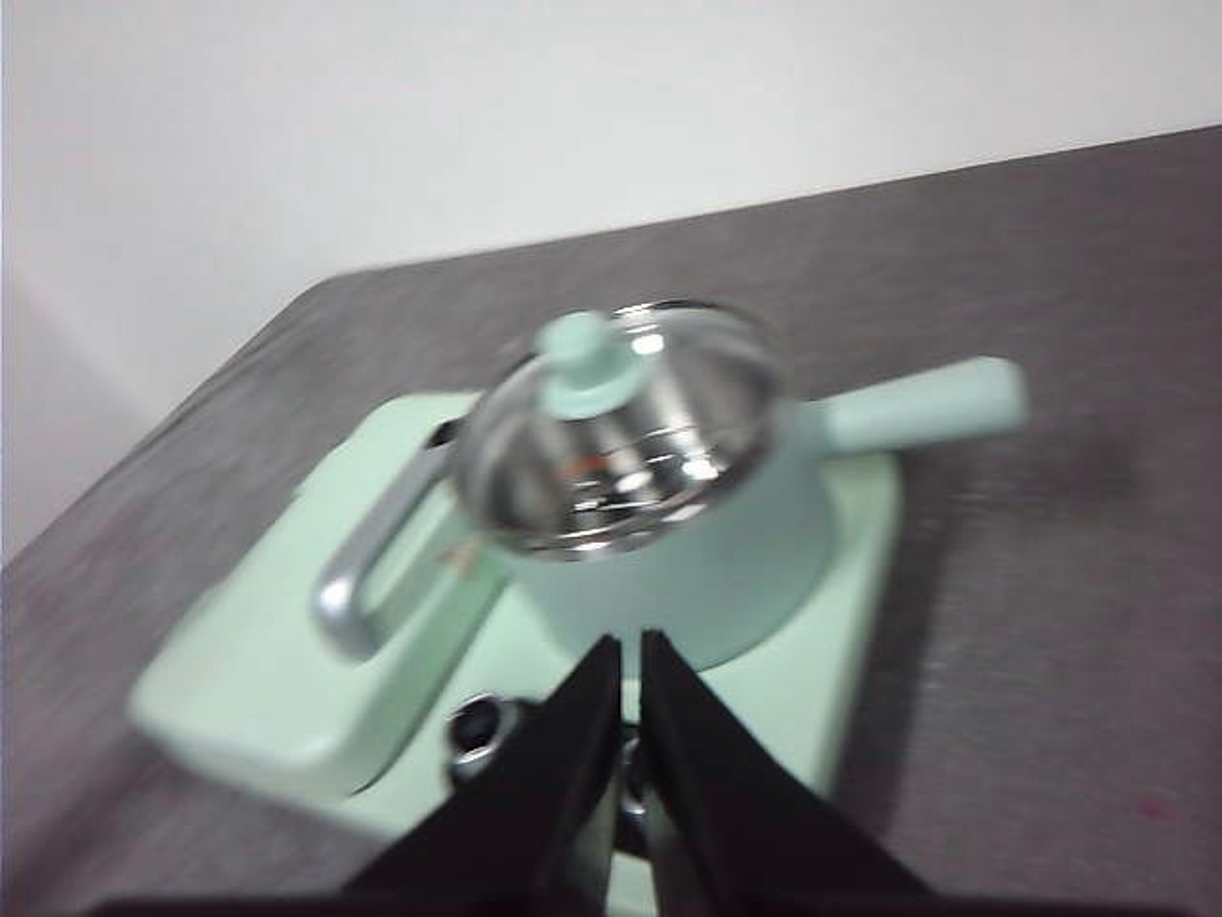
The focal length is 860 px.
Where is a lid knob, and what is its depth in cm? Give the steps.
Location: (596, 371)
Endpoints: (587, 311), (595, 416)
Size in the image = √((595 − 587)² + (416 − 311)²) = 105 px
Real size ≈ 4.2 cm
Depth = focal length × real size ÷ size in the image = 860 × 4.2 ÷ 105 = 34.4 cm
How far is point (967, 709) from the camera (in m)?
0.366
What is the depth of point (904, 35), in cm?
66.0
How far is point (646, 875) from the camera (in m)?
0.307
